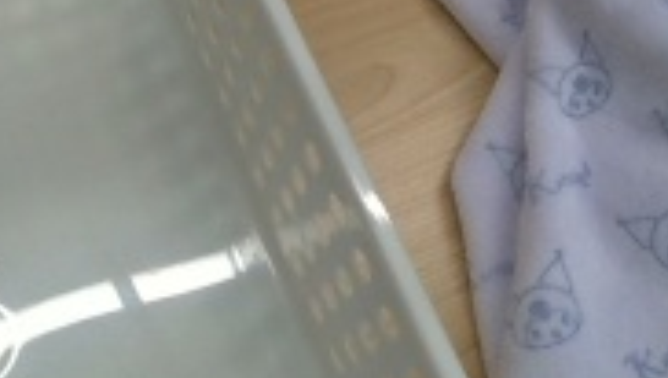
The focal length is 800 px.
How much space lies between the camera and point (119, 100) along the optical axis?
0.889 ft

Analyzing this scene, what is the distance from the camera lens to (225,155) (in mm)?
272

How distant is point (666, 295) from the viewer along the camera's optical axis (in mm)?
242

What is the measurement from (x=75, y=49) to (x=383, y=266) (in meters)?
0.150

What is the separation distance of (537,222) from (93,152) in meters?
0.145

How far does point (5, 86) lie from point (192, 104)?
0.211ft

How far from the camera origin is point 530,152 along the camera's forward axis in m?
0.264

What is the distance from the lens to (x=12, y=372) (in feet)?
0.773

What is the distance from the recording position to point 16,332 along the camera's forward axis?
0.785ft

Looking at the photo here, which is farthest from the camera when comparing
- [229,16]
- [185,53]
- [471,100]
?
[471,100]

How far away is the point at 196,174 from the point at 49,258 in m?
0.054

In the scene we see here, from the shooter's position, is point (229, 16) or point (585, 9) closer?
point (229, 16)

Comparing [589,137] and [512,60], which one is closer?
[589,137]

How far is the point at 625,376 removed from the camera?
236mm

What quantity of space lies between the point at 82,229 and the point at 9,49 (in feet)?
0.235

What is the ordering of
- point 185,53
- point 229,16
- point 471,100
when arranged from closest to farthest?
point 229,16 → point 185,53 → point 471,100

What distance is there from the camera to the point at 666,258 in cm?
24.4

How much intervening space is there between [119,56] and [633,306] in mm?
186

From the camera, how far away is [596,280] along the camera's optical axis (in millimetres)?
247

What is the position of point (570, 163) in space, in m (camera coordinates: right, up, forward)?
(0.076, 0.009, 0.264)

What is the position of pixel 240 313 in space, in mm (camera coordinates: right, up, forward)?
(-30, -39, 255)

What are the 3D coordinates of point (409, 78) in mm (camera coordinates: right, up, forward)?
(28, 42, 300)
